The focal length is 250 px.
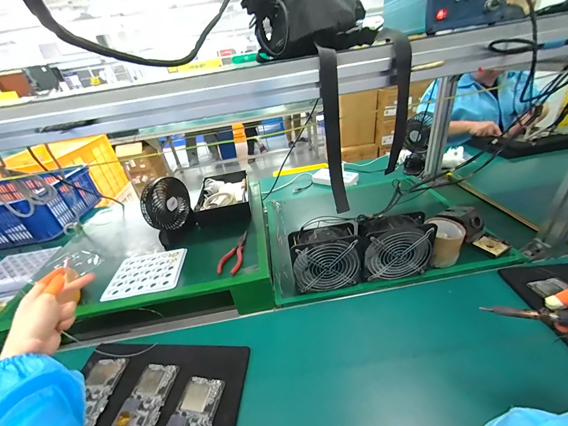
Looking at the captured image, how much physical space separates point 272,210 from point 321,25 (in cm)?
60.6

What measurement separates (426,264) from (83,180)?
1416 mm

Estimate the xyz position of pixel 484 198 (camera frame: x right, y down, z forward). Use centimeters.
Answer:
(63.5, -4.5, 78.7)

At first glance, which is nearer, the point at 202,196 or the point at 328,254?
the point at 328,254

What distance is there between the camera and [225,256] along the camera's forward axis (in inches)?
22.94

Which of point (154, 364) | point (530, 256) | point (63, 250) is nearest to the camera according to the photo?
point (154, 364)

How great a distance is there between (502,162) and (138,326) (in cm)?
136.8

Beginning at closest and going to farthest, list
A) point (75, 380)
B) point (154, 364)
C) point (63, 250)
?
point (75, 380), point (154, 364), point (63, 250)

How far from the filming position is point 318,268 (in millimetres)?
540

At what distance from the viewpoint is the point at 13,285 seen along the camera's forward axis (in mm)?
621

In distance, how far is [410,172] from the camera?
1.010m

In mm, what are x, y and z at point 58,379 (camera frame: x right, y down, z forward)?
(-267, 197, 292)

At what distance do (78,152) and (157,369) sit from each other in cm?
156.2

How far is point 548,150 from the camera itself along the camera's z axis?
0.864 meters

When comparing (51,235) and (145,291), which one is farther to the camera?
(51,235)

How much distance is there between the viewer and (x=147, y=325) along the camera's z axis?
0.602 metres

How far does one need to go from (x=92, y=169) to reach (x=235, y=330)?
5.357ft

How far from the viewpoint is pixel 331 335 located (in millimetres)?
530

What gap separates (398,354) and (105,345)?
2.057 ft

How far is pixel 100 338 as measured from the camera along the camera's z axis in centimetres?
57.4

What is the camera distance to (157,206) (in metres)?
0.623

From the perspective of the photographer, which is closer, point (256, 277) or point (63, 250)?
point (256, 277)

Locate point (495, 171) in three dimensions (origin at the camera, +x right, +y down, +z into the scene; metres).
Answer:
(0.884, -0.174, 1.037)
